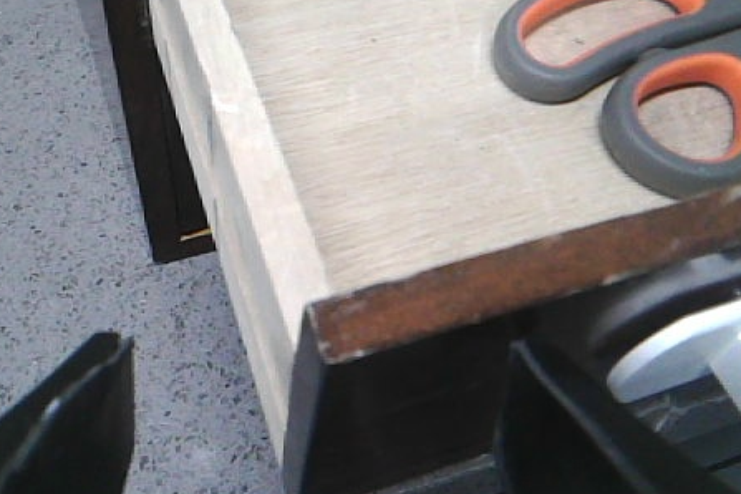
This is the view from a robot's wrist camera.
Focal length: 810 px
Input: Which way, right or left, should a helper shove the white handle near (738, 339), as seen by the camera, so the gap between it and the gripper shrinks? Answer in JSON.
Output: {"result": "left"}
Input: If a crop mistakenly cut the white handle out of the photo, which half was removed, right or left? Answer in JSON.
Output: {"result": "right"}
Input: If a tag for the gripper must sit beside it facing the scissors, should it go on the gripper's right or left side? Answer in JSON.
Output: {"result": "right"}
